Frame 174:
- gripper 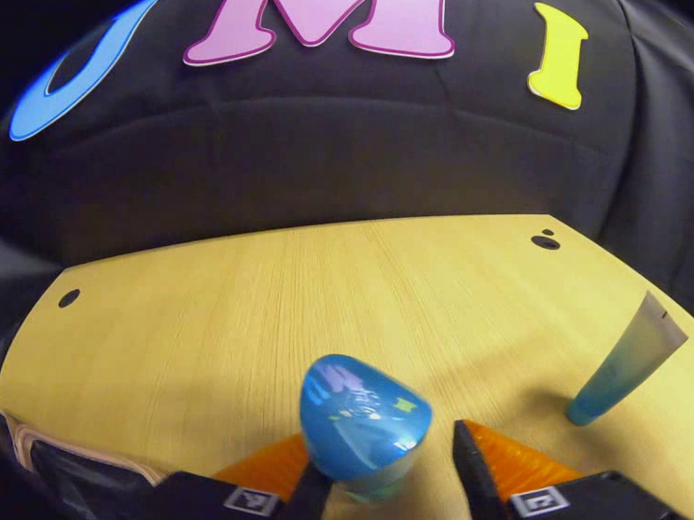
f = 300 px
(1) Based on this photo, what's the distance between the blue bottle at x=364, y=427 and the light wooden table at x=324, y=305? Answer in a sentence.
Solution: A string stretched from the blue bottle at x=364, y=427 to the light wooden table at x=324, y=305 would measure 26.1 centimetres.
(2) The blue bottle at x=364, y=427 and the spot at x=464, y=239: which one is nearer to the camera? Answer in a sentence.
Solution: Of the blue bottle at x=364, y=427 and the spot at x=464, y=239, the lower depth value goes to the blue bottle at x=364, y=427.
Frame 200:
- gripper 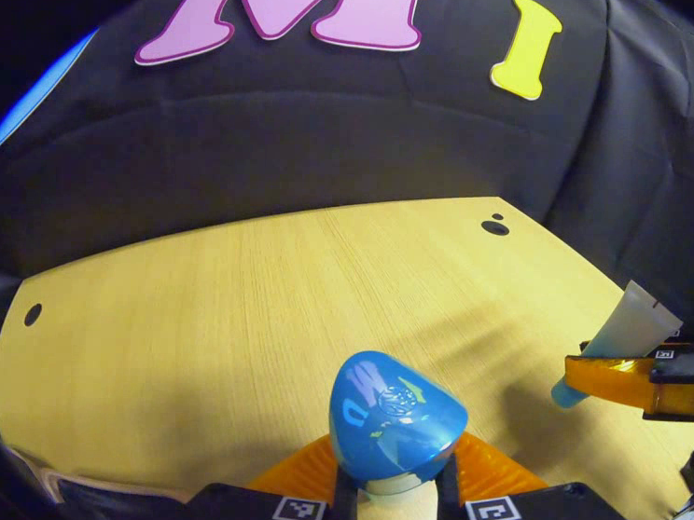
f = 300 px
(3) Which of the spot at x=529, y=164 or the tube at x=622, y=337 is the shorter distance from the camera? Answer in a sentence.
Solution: In this photo, of the spot at x=529, y=164 and the tube at x=622, y=337, the one closer to the camera is the tube at x=622, y=337.
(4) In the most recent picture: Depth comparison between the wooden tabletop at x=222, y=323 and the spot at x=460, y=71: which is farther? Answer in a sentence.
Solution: Comparing the wooden tabletop at x=222, y=323 with the spot at x=460, y=71, the object at greater depth is the spot at x=460, y=71.
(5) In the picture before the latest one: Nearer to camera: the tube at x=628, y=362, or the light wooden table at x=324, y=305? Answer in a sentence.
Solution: Looking at the tube at x=628, y=362 and the light wooden table at x=324, y=305, what sits nearer the lens is the tube.
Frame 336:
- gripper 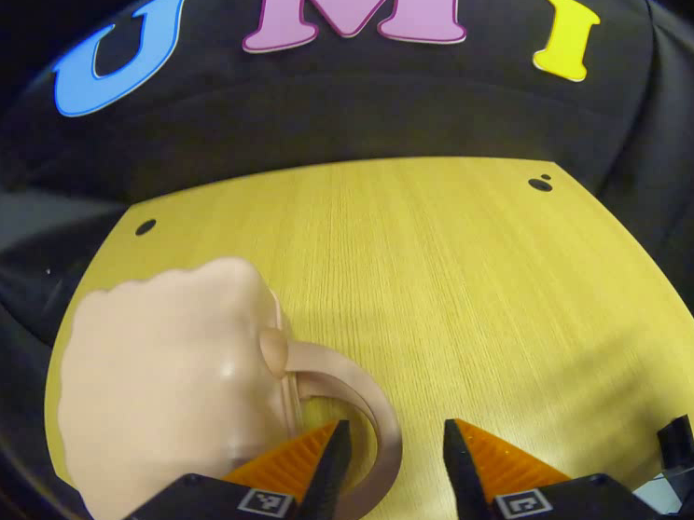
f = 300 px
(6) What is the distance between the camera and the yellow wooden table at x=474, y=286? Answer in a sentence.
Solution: The range from the camera to the yellow wooden table at x=474, y=286 is 36.1 centimetres.
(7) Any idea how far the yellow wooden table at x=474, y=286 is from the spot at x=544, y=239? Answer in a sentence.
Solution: Measured point to point, the yellow wooden table at x=474, y=286 and the spot at x=544, y=239 are 18.5 centimetres apart.
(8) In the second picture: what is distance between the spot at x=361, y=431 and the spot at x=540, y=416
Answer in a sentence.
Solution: Measured in 3D, the distance from the spot at x=361, y=431 to the spot at x=540, y=416 is 24.1 centimetres.
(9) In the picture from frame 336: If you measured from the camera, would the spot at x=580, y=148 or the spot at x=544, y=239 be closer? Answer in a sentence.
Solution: Between the spot at x=580, y=148 and the spot at x=544, y=239, the one more in the foreground is the spot at x=544, y=239.
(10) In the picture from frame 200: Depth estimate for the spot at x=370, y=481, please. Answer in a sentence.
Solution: The range from the camera to the spot at x=370, y=481 is 7.5 centimetres.
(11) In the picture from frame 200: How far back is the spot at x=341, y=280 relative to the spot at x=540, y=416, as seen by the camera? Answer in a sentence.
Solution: The additional distance from the camera to the spot at x=341, y=280, beyond the spot at x=540, y=416, is 17.0 centimetres.
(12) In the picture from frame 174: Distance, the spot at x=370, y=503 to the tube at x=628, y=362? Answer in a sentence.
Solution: The actual distance between the spot at x=370, y=503 and the tube at x=628, y=362 is close to 20.1 centimetres.
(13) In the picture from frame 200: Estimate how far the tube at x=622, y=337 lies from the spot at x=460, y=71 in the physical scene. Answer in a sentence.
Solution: Measured in 3D, the distance from the spot at x=460, y=71 to the tube at x=622, y=337 is 46.4 centimetres.
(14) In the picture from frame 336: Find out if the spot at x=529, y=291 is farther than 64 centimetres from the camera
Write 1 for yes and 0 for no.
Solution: 0
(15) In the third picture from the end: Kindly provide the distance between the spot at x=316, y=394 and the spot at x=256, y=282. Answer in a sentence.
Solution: As the crow flies, the spot at x=316, y=394 to the spot at x=256, y=282 is 31.4 centimetres.
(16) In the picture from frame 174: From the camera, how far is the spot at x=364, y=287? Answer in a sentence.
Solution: From where the picture was taken, the spot at x=364, y=287 is about 35.1 centimetres away.
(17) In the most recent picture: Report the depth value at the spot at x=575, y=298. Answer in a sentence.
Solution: The distance from the camera to the spot at x=575, y=298 comes out to 32.3 centimetres.
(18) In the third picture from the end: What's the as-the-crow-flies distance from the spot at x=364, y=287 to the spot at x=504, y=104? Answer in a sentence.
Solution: The vector from the spot at x=364, y=287 to the spot at x=504, y=104 has a length of 40.5 centimetres.
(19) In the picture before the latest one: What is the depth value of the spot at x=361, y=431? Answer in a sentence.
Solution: The spot at x=361, y=431 lies at roughly 8.4 centimetres from the camera.
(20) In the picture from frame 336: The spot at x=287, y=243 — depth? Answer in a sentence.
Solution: Seen from the camera, the spot at x=287, y=243 lies at a depth of 46.4 centimetres.
